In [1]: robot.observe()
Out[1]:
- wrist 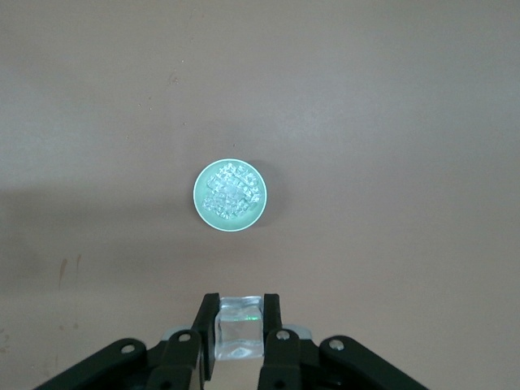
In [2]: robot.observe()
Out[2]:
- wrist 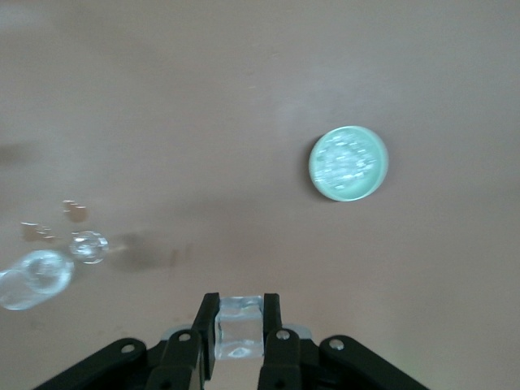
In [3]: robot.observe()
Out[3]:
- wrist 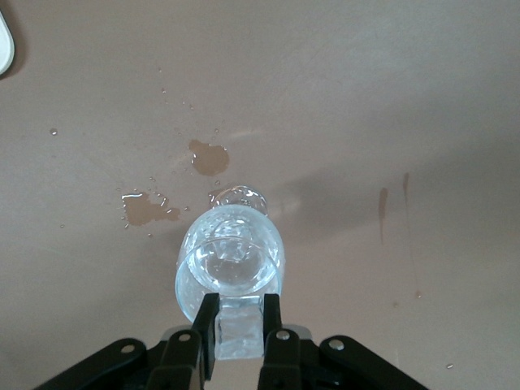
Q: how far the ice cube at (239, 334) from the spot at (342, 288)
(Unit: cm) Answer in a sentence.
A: The direct distance between the ice cube at (239, 334) and the spot at (342, 288) works out to 29 cm.
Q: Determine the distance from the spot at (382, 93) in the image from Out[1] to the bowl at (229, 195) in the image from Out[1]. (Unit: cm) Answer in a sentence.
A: The estimated distance from the bowl at (229, 195) in the image from Out[1] to the spot at (382, 93) in the image from Out[1] is 35 cm.
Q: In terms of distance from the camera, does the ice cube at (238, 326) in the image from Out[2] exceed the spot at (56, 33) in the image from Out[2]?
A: No
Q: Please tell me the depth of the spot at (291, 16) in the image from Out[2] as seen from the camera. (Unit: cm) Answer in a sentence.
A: The spot at (291, 16) in the image from Out[2] lies at roughly 57 cm from the camera.
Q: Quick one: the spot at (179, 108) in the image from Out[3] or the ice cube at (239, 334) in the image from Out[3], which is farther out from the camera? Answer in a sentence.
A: As for the ice cube at (239, 334) in the image from Out[3] and the spot at (179, 108) in the image from Out[3], the farther away is the spot at (179, 108) in the image from Out[3].
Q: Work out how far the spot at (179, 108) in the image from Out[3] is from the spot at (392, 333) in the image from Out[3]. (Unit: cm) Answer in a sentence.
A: The real-world distance between the spot at (179, 108) in the image from Out[3] and the spot at (392, 333) in the image from Out[3] is approximately 39 cm.
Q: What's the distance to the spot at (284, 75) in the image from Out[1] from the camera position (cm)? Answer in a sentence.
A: Relative to the camera, the spot at (284, 75) in the image from Out[1] sits at a depth of 59 cm.
